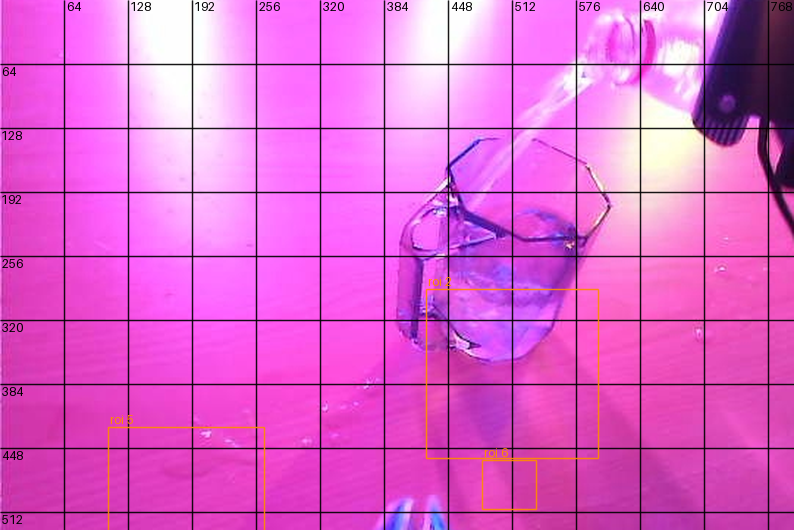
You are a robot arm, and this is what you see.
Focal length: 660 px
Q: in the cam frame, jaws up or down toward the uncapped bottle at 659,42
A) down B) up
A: B
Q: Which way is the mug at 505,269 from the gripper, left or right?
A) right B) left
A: A
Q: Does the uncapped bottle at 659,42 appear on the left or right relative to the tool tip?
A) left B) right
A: B
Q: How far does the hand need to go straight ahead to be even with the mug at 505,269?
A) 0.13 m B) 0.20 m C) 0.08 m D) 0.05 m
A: B
